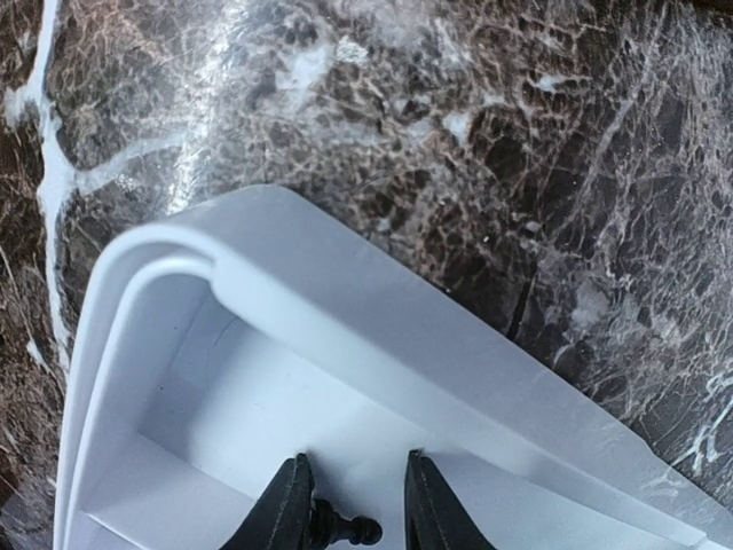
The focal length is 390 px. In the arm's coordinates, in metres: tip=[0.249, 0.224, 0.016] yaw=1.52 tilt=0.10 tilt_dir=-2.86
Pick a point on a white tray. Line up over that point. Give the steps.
White tray: at (212, 317)
Spot straight below the gripper: (357, 469)
Error right in the picture ≈ -0.032 m
Error up in the picture ≈ 0.043 m
Picture right, in the arm's axes = (cos(yaw), sin(yaw)) = (cos(1.52), sin(1.52)) = (0.051, 0.999)
Picture up, in the arm's axes = (-sin(yaw), cos(yaw)) = (-0.999, 0.051)
Move = error right × picture right + error up × picture up = -0.032 × (0.051, 0.999) + 0.043 × (-0.999, 0.051) = (-0.045, -0.030) m
Goal = tip + move = (0.249, 0.224) + (-0.045, -0.030) = (0.204, 0.194) m
Length of the move = √((-0.045)² + (-0.030)²) = 0.054 m
Already lined up (within 0.02 m)? 0.054 ≥ 0.02, so no
